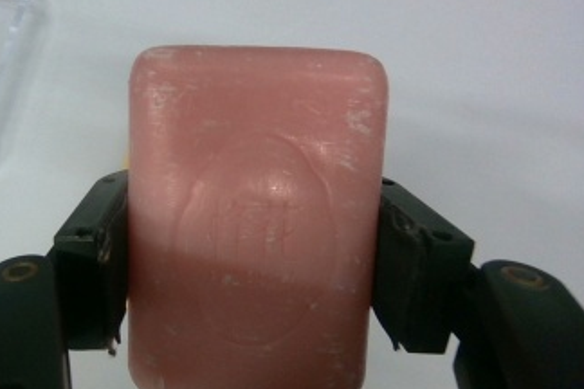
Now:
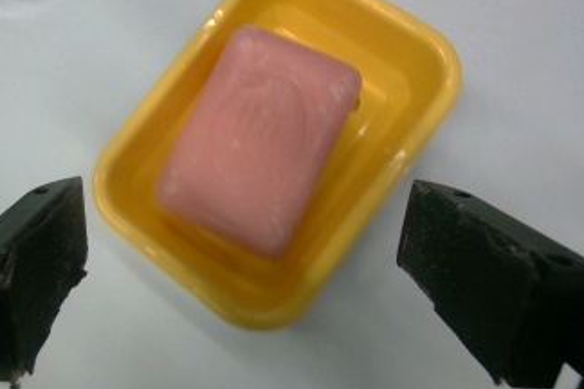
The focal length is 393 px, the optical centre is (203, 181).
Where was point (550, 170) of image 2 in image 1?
[405, 137]
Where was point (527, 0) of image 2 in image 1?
[339, 31]
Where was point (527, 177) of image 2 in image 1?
[393, 148]
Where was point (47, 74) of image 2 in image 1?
[29, 218]
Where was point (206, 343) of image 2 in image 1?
hidden
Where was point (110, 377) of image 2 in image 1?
out of view
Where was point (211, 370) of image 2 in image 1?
hidden
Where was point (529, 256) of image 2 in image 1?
on the gripper
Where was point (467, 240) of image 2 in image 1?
on the gripper
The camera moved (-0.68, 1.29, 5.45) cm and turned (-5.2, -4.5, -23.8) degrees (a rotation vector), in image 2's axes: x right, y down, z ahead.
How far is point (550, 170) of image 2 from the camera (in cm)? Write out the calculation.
Match in image 1: (405, 137)
Lens distortion: small
Corrected for the turn = (405, 137) rotated by (5.2, 4.5, 23.8) degrees = (454, 195)
Parallax in x = 454 − 550 = -96 px
Pixels from centre = 454 − 203 = 251 px
Depth = (focal length × move right − pixels from centre × move ahead) / parallax = (393 × (-0.68) − 251 × 5.45) / (-96) = (-267.24 − 1367.95) / (-96) = -1635.19 / (-96) = 17.0 cm
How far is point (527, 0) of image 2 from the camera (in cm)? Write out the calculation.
Match in image 1: (339, 31)
Lens distortion: small
Corrected for the turn = (339, 31) rotated by (5.2, 4.5, 23.8) degrees = (440, 63)
Parallax in x = 440 − 527 = -87 px
Pixels from centre = 440 − 203 = 237 px
Depth = (focal length × move right − pixels from centre × move ahead) / parallax = (393 × (-0.68) − 237 × 5.45) / (-87) = (-267.24 − 1291.65) / (-87) = -1558.89 / (-87) = 17.9 cm
